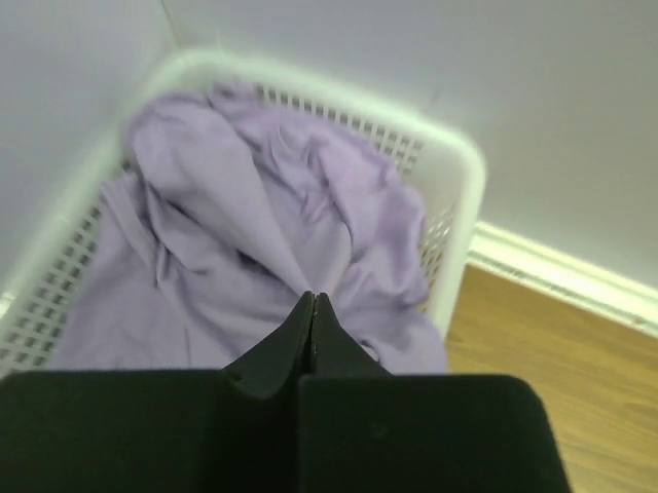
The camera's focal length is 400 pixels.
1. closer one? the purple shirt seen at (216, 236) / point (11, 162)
point (11, 162)
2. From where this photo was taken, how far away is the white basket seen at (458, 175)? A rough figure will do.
roughly 30 centimetres
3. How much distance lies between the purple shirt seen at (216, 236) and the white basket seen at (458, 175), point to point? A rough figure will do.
roughly 18 centimetres
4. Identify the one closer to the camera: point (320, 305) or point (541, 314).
point (320, 305)
